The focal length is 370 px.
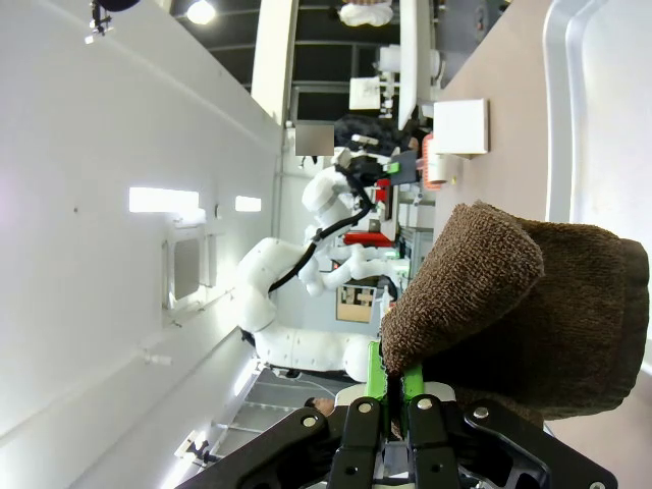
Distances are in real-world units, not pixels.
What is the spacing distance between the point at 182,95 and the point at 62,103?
149.6cm

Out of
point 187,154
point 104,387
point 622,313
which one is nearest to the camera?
point 622,313

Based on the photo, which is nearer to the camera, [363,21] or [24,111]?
[24,111]

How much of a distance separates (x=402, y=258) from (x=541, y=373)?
249.3 cm

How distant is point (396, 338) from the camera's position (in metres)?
0.116

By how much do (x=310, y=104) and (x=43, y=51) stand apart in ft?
17.919

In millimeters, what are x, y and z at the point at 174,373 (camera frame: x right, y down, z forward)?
(-1277, 1033, 2984)

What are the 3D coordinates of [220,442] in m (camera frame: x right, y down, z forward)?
(-1.121, 2.101, 3.720)

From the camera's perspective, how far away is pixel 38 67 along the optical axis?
1288mm

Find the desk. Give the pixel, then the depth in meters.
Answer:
(499, 61), 0.536 meters

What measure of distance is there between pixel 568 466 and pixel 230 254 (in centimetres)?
444.0

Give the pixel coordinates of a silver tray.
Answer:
(601,102)

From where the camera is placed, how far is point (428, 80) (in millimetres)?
1722

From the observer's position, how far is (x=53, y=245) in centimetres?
160.2

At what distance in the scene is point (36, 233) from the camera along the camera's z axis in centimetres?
146.5

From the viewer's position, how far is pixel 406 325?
0.114 meters

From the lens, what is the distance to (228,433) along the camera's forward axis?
12.790ft

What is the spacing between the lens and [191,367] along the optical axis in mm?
3319

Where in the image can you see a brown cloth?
(520, 307)

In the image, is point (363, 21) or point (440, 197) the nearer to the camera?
point (440, 197)

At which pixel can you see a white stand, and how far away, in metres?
(460, 126), 0.639 metres
